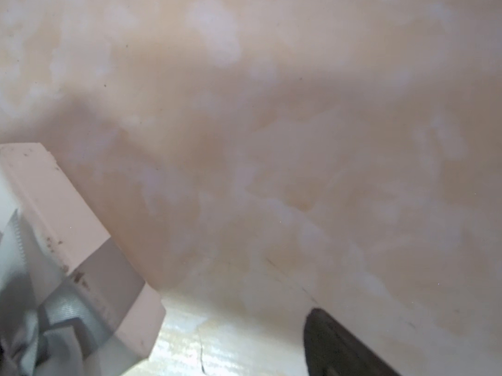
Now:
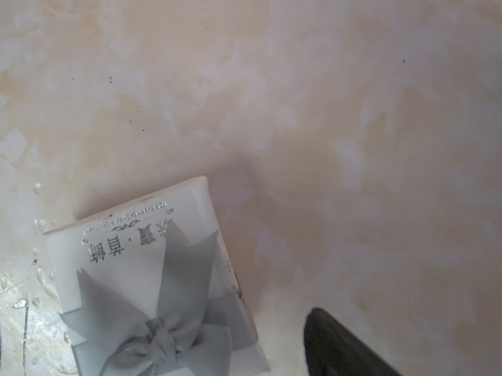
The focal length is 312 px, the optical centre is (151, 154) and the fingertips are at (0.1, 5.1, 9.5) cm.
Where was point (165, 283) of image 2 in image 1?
out of view
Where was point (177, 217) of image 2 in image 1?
out of view
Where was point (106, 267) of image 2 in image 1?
out of view
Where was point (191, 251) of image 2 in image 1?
[3, 244]
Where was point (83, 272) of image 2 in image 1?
out of view
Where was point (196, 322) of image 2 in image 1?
[34, 333]
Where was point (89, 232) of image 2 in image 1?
out of view
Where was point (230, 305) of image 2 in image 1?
[69, 295]
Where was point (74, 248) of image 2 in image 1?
out of view
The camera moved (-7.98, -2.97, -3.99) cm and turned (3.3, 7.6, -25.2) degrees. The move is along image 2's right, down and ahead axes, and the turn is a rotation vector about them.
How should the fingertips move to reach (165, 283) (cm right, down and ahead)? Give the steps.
Match in image 1: out of view, so can't triangulate
Depth by eye ≈ 12.8 cm
Right of the camera ≈ 0.6 cm
Down from the camera ≈ 4.9 cm
From the fingertips = (right, down, depth) − fingertips = (0.6, 4.9, 12.8) − (0.1, 5.1, 9.5) = (0.5, -0.2, 3.3) cm
Between the fingers? no
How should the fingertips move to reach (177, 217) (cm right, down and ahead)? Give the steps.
Match in image 1: out of view, so can't triangulate
Depth by eye ≈ 13.2 cm
Right of the camera ≈ 1.1 cm
Down from the camera ≈ 2.5 cm
From the fingertips = (right, down, depth) − fingertips = (1.1, 2.5, 13.2) − (0.1, 5.1, 9.5) = (1.0, -2.6, 3.7) cm
Between the fingers? no
